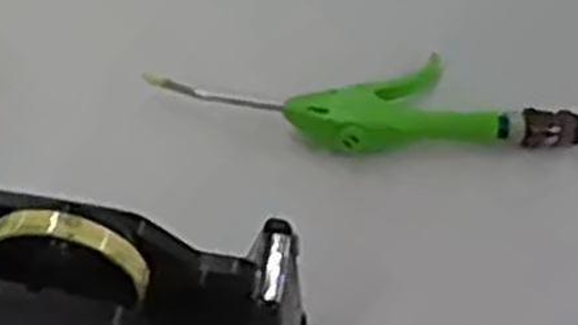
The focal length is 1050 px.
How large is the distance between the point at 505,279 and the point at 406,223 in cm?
5.9

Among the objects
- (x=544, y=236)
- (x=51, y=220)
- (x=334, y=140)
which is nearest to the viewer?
(x=51, y=220)

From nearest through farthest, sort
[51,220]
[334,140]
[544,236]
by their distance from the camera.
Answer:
1. [51,220]
2. [544,236]
3. [334,140]

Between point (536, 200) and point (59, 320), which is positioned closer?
point (59, 320)

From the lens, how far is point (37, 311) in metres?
0.486

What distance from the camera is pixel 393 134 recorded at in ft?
2.053

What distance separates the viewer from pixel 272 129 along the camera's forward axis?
641 mm

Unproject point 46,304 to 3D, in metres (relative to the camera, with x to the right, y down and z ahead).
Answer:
(-0.113, 0.066, 0.484)

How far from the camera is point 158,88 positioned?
66.6cm

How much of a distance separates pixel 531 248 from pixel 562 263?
0.71 inches

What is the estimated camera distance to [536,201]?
555 mm

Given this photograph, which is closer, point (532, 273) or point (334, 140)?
point (532, 273)

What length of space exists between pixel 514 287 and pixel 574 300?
0.102 feet

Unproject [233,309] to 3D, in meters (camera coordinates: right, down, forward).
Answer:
(-0.026, 0.068, 0.484)

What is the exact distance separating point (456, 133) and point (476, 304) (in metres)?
0.125

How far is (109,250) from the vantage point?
0.479m

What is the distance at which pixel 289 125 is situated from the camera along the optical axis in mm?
636

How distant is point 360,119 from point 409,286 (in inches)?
4.26

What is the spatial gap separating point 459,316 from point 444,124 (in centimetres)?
12.8

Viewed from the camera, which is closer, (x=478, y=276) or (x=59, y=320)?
(x=59, y=320)

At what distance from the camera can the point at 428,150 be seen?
630 mm

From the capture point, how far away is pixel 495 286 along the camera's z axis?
1.822 feet

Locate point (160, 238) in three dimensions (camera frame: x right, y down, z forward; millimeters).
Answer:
(-64, 38, 522)
